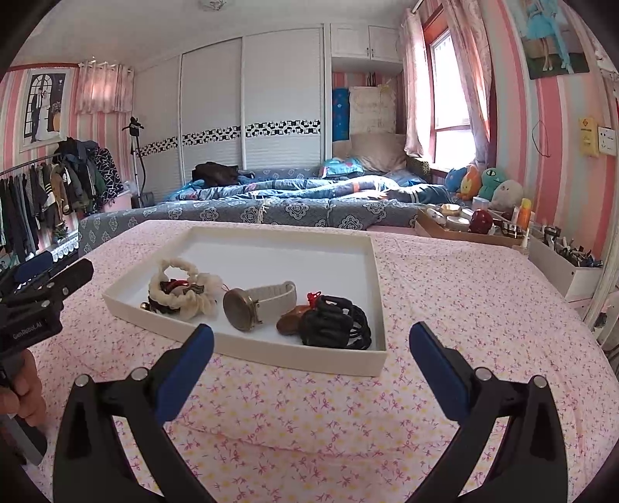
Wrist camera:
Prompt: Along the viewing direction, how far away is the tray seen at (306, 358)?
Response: about 181 mm

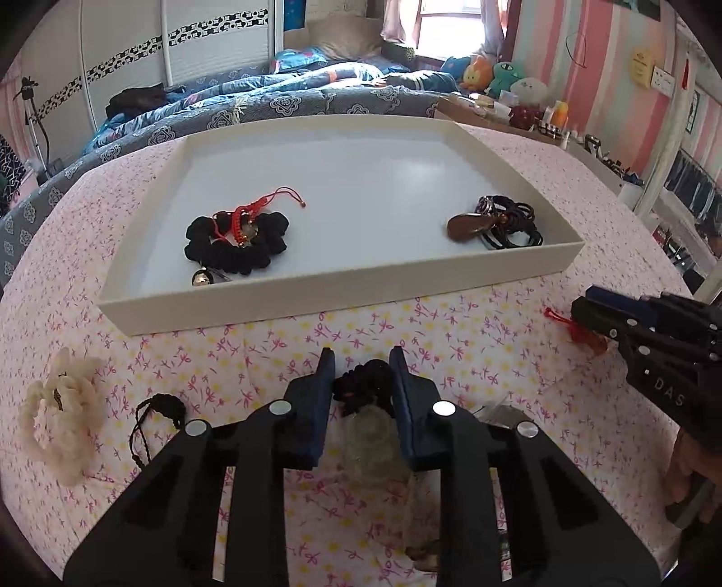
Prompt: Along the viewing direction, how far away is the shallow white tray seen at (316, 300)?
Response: about 139 mm

